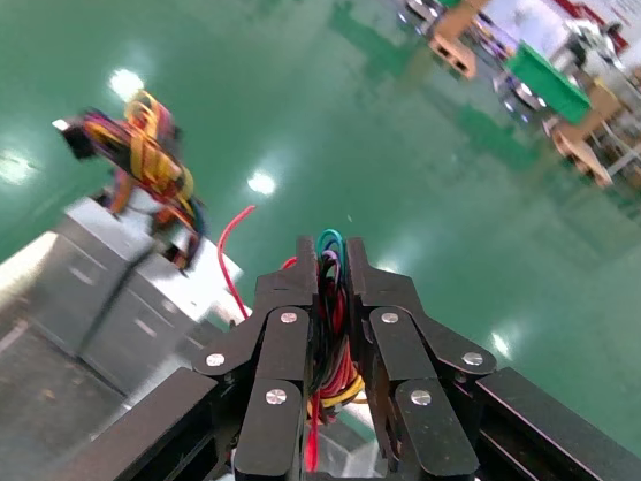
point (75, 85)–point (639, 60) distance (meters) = 6.30
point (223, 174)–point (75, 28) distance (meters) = 0.88
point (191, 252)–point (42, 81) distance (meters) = 1.72
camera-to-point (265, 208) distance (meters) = 2.06
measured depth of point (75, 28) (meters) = 2.05
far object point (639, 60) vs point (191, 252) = point (639, 60)
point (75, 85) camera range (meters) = 1.85
